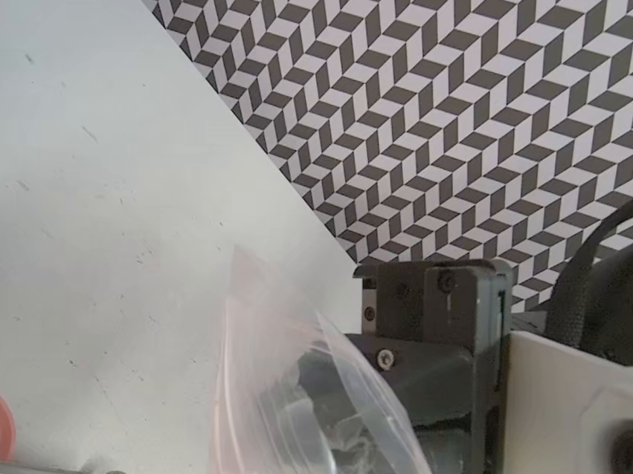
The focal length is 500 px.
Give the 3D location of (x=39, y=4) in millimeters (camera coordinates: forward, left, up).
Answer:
(505, 277, 215)

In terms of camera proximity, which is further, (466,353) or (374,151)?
(374,151)

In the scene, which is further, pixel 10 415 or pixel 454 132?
pixel 454 132

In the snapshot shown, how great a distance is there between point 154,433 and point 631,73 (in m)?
0.592

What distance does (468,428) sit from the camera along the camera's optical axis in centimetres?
17.6

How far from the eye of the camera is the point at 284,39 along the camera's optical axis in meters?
0.672

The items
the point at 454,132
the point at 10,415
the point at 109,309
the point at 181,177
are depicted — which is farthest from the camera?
the point at 454,132

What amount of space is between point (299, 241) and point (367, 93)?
18.9 centimetres

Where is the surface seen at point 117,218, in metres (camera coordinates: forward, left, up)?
(0.444, 0.180, 0.016)

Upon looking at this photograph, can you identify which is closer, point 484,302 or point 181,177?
point 484,302

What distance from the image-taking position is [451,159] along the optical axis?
703mm

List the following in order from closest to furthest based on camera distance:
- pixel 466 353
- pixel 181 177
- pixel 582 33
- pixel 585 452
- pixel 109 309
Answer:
1. pixel 585 452
2. pixel 466 353
3. pixel 109 309
4. pixel 181 177
5. pixel 582 33

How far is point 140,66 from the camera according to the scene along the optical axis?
0.585m

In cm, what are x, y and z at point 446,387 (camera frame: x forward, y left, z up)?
(17.1, -4.2, -4.7)

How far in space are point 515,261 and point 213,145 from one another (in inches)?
16.96

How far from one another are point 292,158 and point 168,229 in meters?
0.291

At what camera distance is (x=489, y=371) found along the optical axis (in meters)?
0.181

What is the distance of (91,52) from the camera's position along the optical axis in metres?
0.531

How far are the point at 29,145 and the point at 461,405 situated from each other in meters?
0.395

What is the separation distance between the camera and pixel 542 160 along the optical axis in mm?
683

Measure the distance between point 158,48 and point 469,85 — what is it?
0.368 m

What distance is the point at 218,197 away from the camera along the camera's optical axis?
57.4 cm

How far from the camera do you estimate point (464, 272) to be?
0.183 metres
